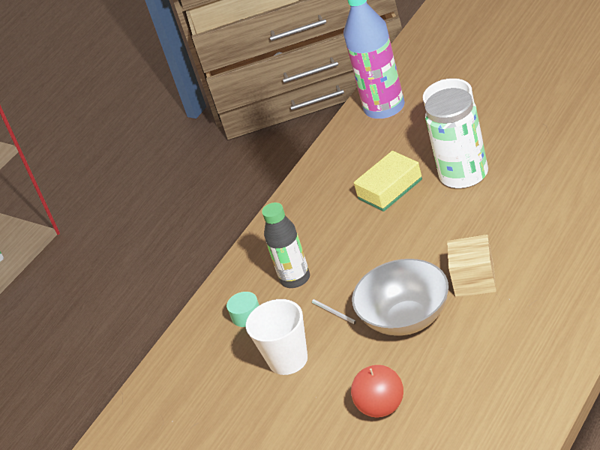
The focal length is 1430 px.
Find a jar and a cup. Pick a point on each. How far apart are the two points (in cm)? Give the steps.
Jar: pixel (456, 138), depth ≈ 208.5 cm
Cup: pixel (279, 335), depth ≈ 197.7 cm
Difference in the image plane ≈ 37.8 cm
Depth difference = 208.5 - 197.7 = 10.8 cm
Total distance = √(difference in the image plane² + depth difference²) = √(37.8² + 10.8²) = 39.3 cm
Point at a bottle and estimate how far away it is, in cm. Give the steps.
Position in the image: (284, 247)
Edge pixels: (268, 250), (298, 240)
Apparent size = √((298 - 268)² + (250 - 240)²) = 32 px
True size ≈ 4.5 cm
Distance from the camera = focal length · true size / apparent size = 1430 · 4.5 / 32 = 201.1 cm
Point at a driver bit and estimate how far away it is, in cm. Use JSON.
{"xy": [334, 311], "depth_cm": 201.3}
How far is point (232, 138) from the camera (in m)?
3.794
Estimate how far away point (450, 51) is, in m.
2.428
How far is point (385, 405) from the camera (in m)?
1.817
